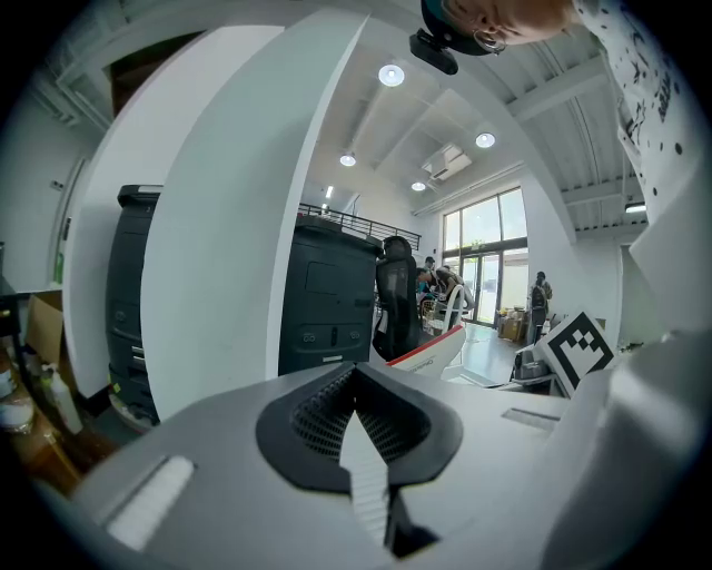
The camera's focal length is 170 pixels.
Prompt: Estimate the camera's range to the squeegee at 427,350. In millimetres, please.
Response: Around 199 mm

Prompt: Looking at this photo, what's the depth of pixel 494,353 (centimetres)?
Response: Around 246.1 cm

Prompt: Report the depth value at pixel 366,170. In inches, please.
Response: Around 211.9 in

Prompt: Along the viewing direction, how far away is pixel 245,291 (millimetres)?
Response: Around 193 mm

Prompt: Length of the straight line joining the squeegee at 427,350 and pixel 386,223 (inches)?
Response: Around 250.2 in

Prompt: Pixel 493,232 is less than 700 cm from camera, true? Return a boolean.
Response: True

